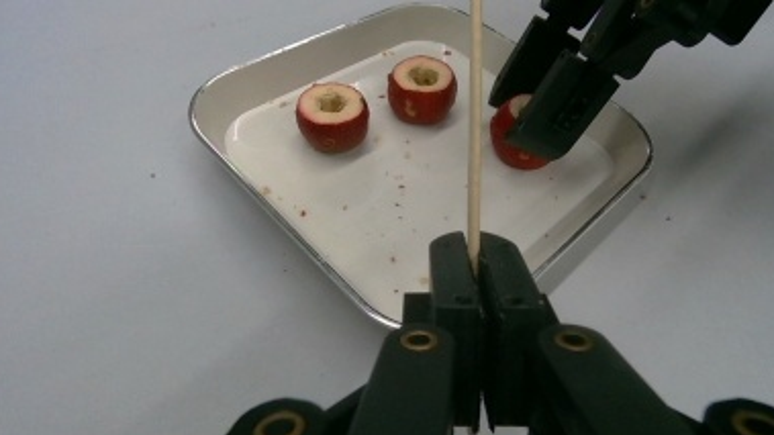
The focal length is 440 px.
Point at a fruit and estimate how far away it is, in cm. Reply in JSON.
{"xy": [421, 78], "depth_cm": 19.8}
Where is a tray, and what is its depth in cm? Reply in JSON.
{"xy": [364, 203], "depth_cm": 17.2}
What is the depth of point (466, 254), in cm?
9.2
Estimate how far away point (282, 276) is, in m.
0.15
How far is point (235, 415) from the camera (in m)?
0.13
